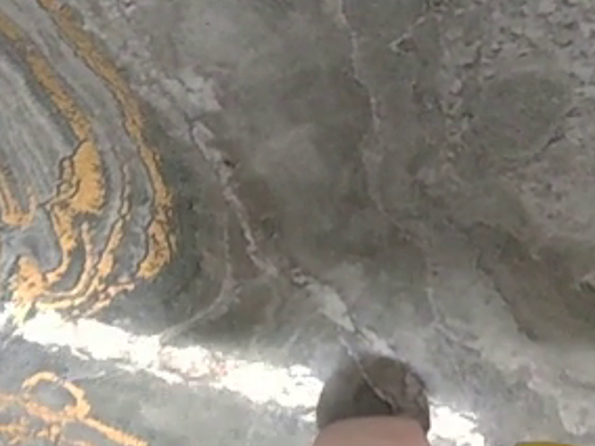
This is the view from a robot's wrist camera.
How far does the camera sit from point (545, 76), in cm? Roughly 9.8 centimetres.
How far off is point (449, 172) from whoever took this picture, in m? Roughly 0.104 metres from the viewpoint.
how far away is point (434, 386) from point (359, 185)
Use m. Somewhere around 0.031 metres.
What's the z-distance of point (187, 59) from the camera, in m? Point (187, 59) sits about 0.103 metres away.
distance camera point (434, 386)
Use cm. 11.5 centimetres or so.
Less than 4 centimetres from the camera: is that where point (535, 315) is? No.
